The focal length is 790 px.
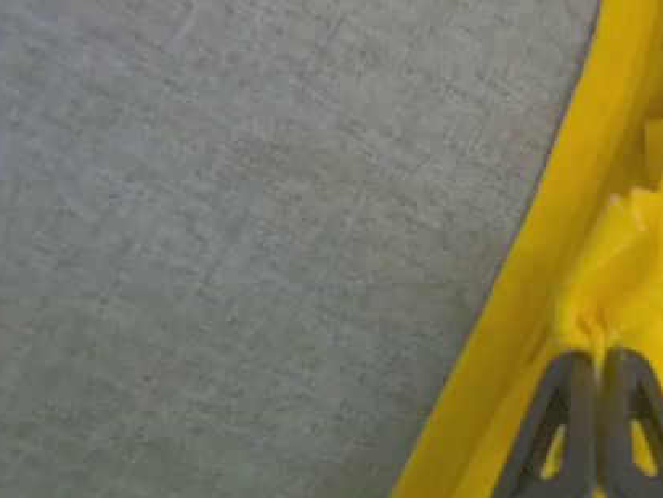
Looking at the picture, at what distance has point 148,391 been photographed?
0.435ft

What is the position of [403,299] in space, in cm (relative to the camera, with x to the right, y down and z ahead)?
(1.2, 0.9, 14.1)

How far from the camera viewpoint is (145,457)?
0.430 feet

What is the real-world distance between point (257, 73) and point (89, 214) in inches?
1.39

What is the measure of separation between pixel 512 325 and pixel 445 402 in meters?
0.019

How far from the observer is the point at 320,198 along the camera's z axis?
0.142 metres

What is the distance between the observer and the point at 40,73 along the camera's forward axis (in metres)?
0.138

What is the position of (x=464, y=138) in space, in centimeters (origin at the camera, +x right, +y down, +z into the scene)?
(2.4, -2.1, 14.8)

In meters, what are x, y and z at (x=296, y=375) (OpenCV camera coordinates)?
(-0.006, 0.021, 0.136)

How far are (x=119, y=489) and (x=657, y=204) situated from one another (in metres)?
0.097

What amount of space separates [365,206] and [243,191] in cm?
2.0

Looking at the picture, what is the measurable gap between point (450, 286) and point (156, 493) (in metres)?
0.058

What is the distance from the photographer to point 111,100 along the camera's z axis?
13.9cm

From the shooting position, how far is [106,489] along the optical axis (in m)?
0.130

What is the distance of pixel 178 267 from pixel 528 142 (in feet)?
0.218

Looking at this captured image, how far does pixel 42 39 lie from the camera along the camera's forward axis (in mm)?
139

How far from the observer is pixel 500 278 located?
0.144 m

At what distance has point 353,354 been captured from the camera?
0.138 metres
